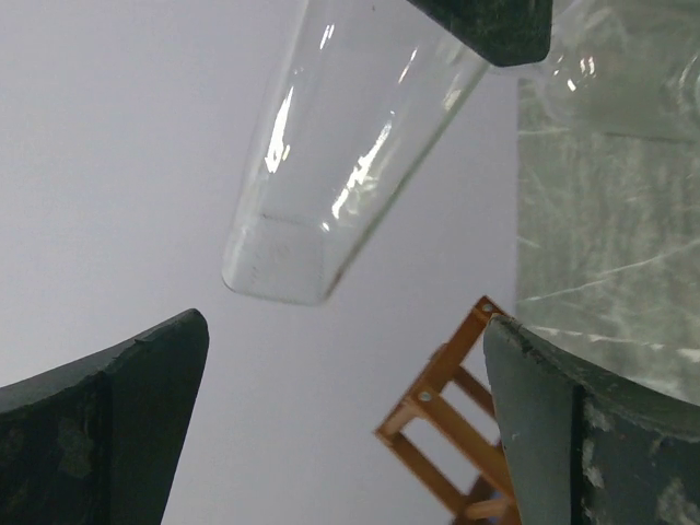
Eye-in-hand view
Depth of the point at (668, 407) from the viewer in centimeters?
Approx. 7.8 cm.
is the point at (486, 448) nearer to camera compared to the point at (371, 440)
Yep.
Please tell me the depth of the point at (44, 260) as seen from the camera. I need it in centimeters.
Approx. 58.0 cm.
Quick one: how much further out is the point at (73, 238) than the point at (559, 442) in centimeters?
Approx. 49.1 cm.
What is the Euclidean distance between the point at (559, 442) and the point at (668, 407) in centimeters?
Approx. 2.4 cm.
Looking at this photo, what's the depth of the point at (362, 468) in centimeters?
Approx. 62.8 cm.
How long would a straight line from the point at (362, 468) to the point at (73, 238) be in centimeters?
Approx. 47.0 cm.
